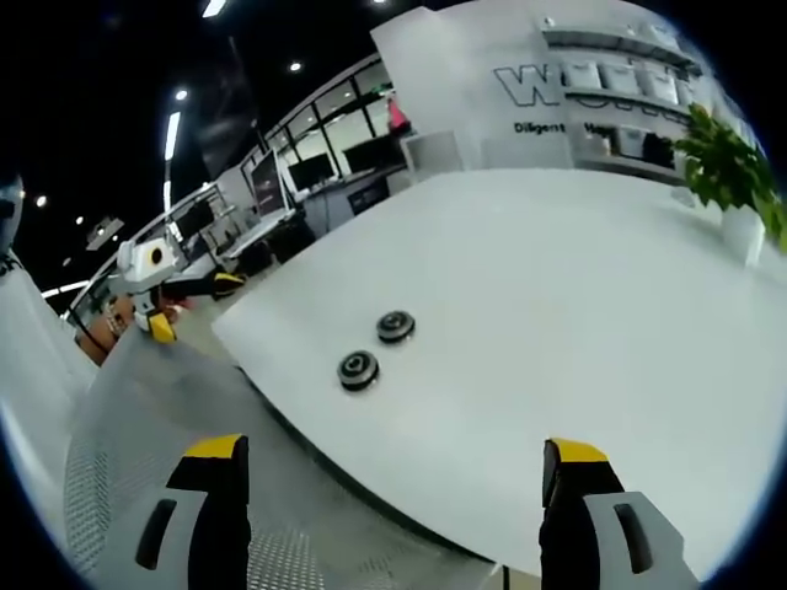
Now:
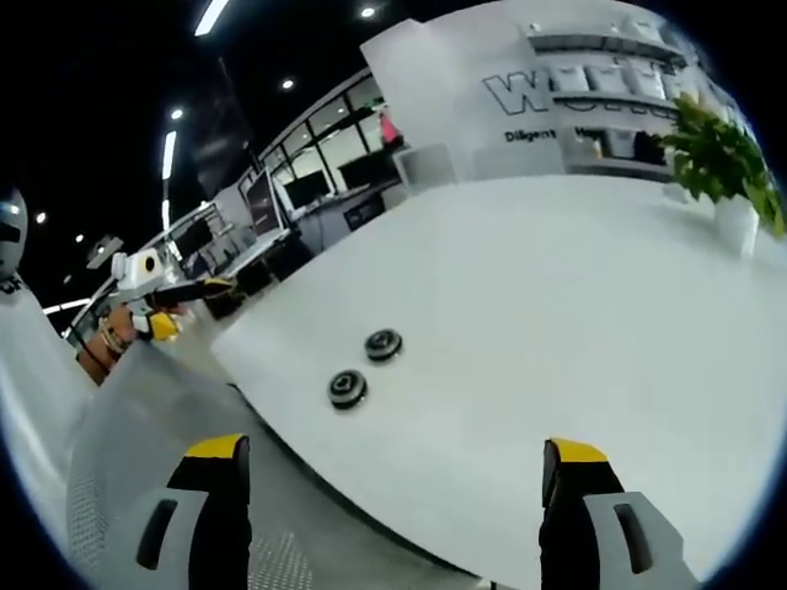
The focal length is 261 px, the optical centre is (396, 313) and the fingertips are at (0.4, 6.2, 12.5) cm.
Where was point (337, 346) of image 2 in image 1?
[345, 328]
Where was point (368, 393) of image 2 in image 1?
[380, 375]
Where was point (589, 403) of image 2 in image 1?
[594, 400]
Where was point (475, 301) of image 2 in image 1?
[486, 287]
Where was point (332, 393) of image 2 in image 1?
[343, 374]
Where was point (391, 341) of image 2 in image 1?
[404, 323]
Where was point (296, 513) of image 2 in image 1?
[300, 496]
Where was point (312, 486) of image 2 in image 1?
[318, 467]
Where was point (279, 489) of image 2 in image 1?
[282, 472]
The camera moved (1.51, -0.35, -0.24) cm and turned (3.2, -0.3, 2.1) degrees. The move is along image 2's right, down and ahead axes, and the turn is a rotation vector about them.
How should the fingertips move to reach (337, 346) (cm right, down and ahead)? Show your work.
In image 1: (345, 328)
Lens distortion: too large to triangulate
Depth by eye ≈ 34.9 cm
Right of the camera ≈ -8.1 cm
Down from the camera ≈ 4.4 cm
Offset = (right, down, depth) - fingertips = (-8.1, 4.4, 34.9) - (0.4, 6.2, 12.5) = (-8.5, -1.8, 22.4) cm
Between the fingers? no
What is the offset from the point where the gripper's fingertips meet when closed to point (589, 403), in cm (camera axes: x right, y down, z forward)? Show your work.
In image 1: (594, 400)
Lens distortion: too large to triangulate
Depth by eye ≈ 16.0 cm
Right of the camera ≈ 15.7 cm
Down from the camera ≈ 7.3 cm
Offset = (right, down, depth) - fingertips = (15.7, 7.3, 16.0) - (0.4, 6.2, 12.5) = (15.3, 1.1, 3.5) cm
Between the fingers? no
